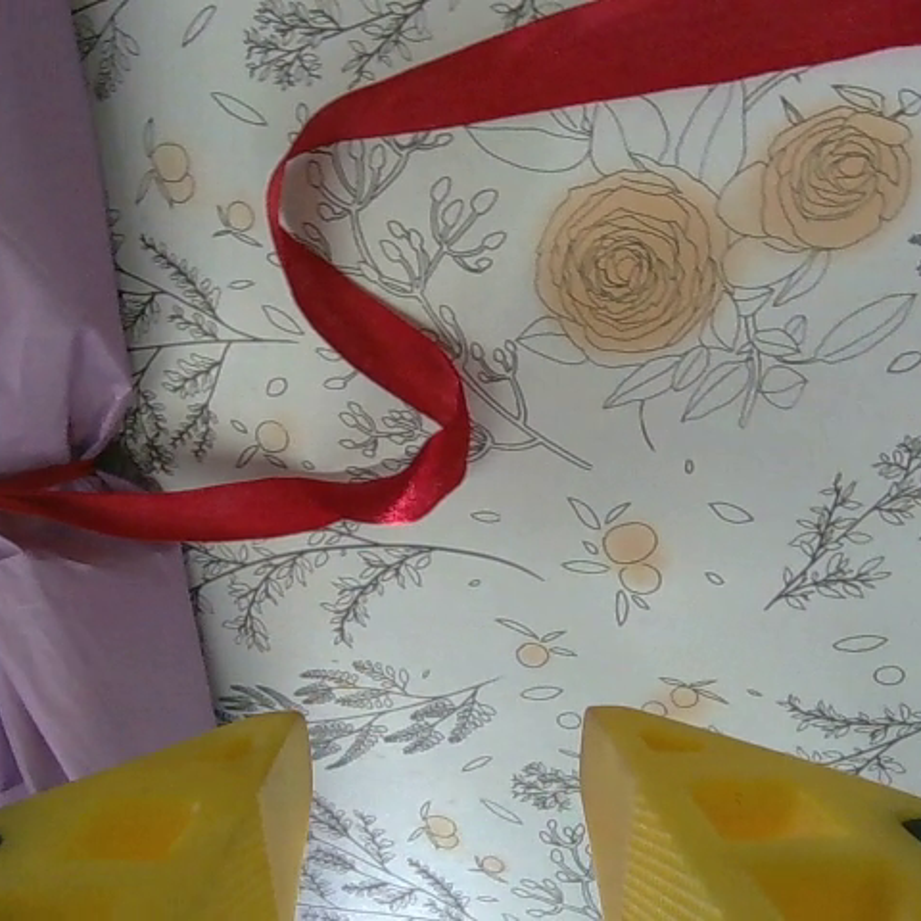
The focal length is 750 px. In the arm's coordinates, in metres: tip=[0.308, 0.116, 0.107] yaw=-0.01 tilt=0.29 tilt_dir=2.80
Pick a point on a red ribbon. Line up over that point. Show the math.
Red ribbon: pixel (609, 48)
Going straight down, the gripper lands at: (547, 476)
Gap right in the image ≈ 0.009 m
Gap up in the image ≈ 0.091 m
Image right, in the arm's axes = (cos(yaw), sin(yaw)) = (cos(-0.01), sin(-0.01)) = (1.000, -0.010)
Image up, in the arm's axes = (-sin(yaw), cos(yaw)) = (0.010, 1.000)
Move = gap right × image right + gap up × image up = 0.009 × (1.000, -0.010) + 0.091 × (0.010, 1.000) = (0.010, 0.091) m
New position = tip + move = (0.308, 0.116) + (0.010, 0.091) = (0.318, 0.207) m
Distance to move = √(0.010² + 0.091²) = 0.092 m
Lined up before moving (within 0.02 m)? 0.092 ≥ 0.02, so no
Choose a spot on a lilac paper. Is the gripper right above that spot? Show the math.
Lilac paper: pixel (2, 653)
Going straight down, the gripper lands at: (547, 476)
Gap right in the image ≈ -0.116 m
Gap up in the image ≈ -0.032 m
Image right, in the arm's axes = (cos(yaw), sin(yaw)) = (cos(-0.01), sin(-0.01)) = (1.000, -0.010)
Image up, in the arm's axes = (-sin(yaw), cos(yaw)) = (0.010, 1.000)
Move = gap right × image right + gap up × image up = -0.116 × (1.000, -0.010) + (-0.032) × (0.010, 1.000) = (-0.116, -0.031) m
New position = tip + move = (0.308, 0.116) + (-0.116, -0.031) = (0.192, 0.085) m
Distance to move = √((-0.116)² + (-0.031)²) = 0.120 m
Lined up (within 0.02 m)? 0.120 ≥ 0.02, so no
